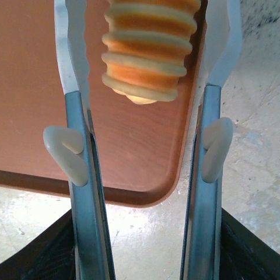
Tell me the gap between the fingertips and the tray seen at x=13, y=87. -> 169 mm.
